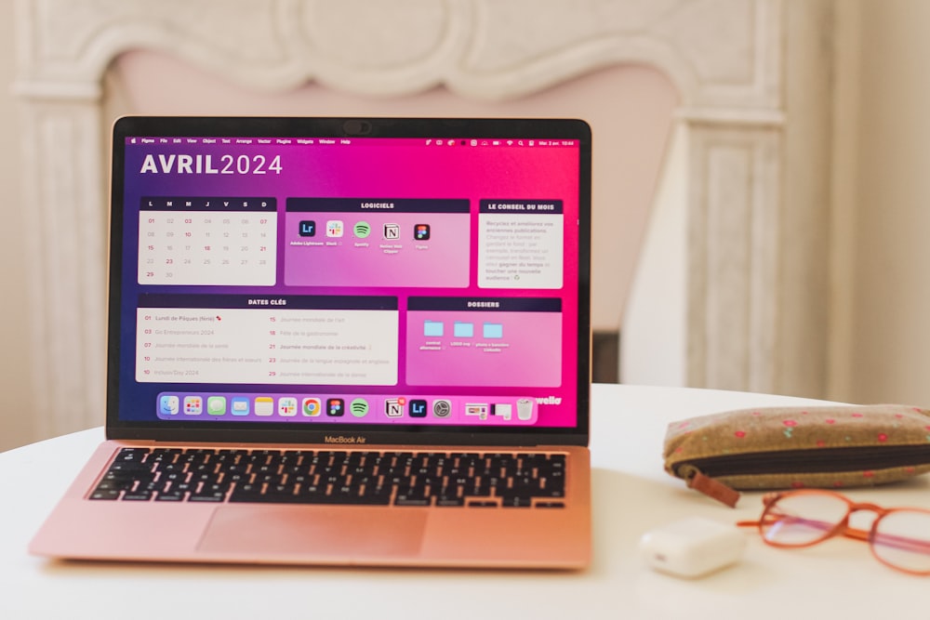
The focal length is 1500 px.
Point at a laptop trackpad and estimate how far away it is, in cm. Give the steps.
Location: (314, 532)
Opposite edges: (205, 532), (422, 534)
Apparent span = √((422 - 205)² + (534 - 532)²) = 217 px
Actual span ≈ 11.9 cm
Distance from the camera = focal length · actual span / apparent span = 1500 · 11.9 / 217 = 82.3 cm
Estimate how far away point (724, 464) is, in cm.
89.9
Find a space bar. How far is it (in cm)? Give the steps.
Location: (307, 498)
Opposite edges: (231, 496), (389, 500)
Apparent span = √((389 - 231)² + (500 - 496)²) = 158 px
Actual span ≈ 9.1 cm
Distance from the camera = focal length · actual span / apparent span = 1500 · 9.1 / 158 = 86.4 cm
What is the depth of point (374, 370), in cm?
95.4
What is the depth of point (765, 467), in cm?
89.7
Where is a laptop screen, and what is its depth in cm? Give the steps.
Location: (350, 277)
Opposite edges: (112, 273), (588, 277)
Apparent span = √((588 - 112)² + (277 - 273)²) = 476 px
Actual span ≈ 30.6 cm
Distance from the camera = focal length · actual span / apparent span = 1500 · 30.6 / 476 = 96.4 cm
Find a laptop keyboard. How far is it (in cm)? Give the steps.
Location: (335, 478)
Opposite edges: (104, 474), (562, 481)
Apparent span = √((562 - 104)² + (481 - 474)²) = 458 px
Actual span ≈ 27.0 cm
Distance from the camera = focal length · actual span / apparent span = 1500 · 27.0 / 458 = 88.4 cm
